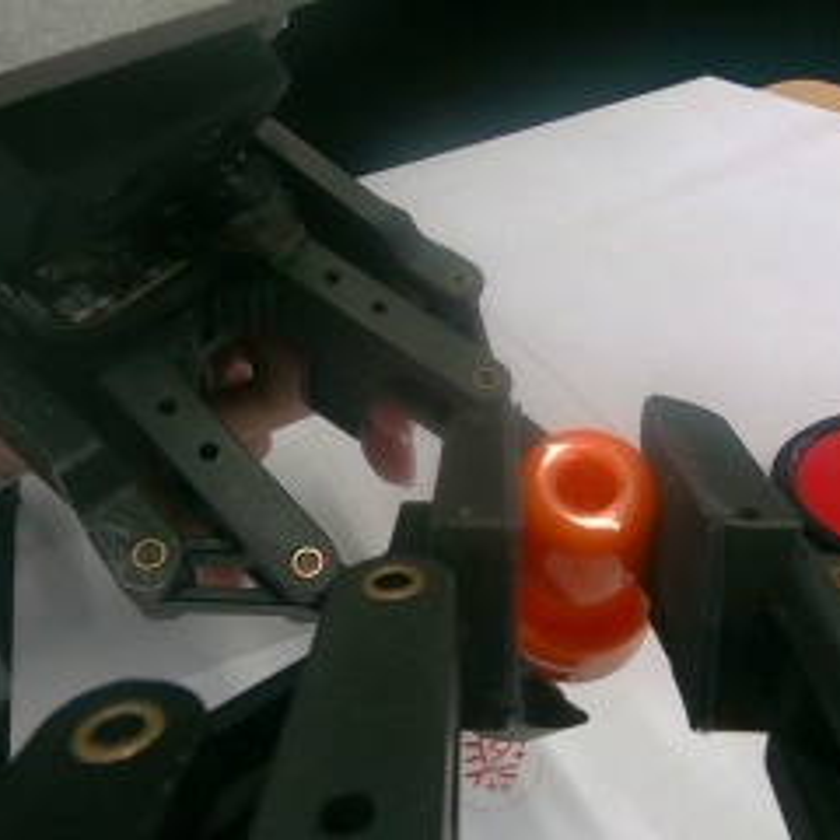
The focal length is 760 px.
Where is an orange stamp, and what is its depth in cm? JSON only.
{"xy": [582, 526], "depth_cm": 9.1}
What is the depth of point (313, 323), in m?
0.156
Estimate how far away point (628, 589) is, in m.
0.095
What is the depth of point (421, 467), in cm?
26.5
